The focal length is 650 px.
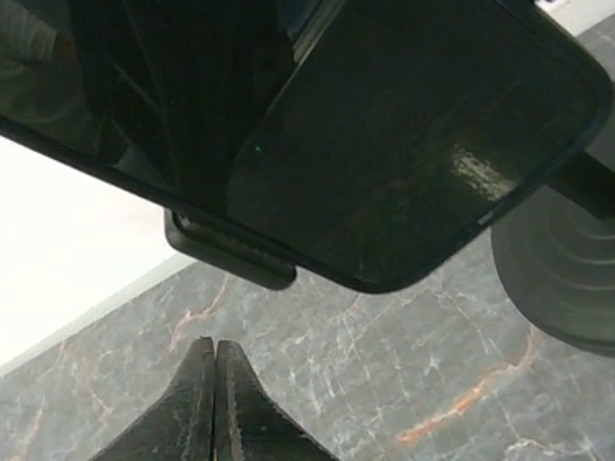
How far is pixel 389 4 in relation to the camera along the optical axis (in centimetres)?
12.6

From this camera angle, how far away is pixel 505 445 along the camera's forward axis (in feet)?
0.915

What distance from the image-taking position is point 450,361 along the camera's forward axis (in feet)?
1.023

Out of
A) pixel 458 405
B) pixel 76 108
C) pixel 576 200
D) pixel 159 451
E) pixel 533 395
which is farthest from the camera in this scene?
pixel 458 405

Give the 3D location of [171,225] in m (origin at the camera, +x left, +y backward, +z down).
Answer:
(0.032, -0.148, -0.001)

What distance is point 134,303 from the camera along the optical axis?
22.36 inches

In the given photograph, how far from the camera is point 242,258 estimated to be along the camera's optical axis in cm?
15.5

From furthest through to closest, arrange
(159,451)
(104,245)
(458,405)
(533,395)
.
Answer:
(104,245) → (458,405) → (533,395) → (159,451)

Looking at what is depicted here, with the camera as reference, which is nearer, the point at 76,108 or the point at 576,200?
the point at 76,108

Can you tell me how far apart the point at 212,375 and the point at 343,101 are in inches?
2.48

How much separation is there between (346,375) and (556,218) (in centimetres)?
13.8

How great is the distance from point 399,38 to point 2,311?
0.646 meters

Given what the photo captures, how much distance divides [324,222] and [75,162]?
60 millimetres

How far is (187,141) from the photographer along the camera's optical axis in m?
0.136

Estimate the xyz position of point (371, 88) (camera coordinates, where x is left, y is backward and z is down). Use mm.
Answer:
(-13, -138, -29)

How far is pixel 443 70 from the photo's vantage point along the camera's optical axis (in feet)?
0.451

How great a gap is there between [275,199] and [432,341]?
0.195 meters

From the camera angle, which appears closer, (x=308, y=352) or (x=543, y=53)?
(x=543, y=53)

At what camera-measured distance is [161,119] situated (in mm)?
132

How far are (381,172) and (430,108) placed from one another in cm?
1.8

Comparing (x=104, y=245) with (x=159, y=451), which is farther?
(x=104, y=245)

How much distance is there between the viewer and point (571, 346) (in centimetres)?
27.4

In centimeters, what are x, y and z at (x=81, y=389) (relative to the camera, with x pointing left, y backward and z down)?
(21.7, -59.6, 15.3)
